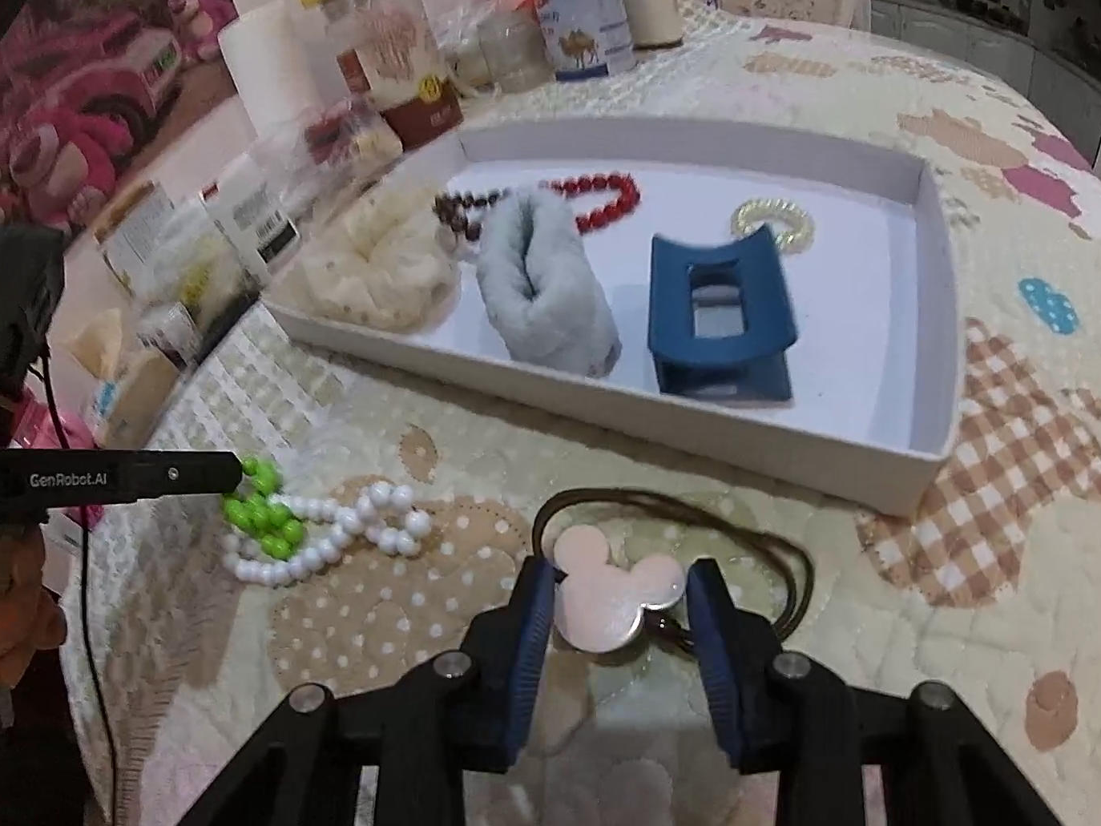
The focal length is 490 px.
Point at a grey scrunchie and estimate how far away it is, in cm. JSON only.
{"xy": [549, 297], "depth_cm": 15.3}
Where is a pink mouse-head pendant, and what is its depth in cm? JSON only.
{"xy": [616, 594], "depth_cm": 13.1}
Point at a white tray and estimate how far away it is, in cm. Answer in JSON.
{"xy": [933, 345], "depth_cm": 15.0}
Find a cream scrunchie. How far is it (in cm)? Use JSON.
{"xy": [380, 267], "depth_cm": 20.6}
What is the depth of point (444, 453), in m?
0.181
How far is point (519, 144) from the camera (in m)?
0.307
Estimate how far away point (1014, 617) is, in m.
0.108
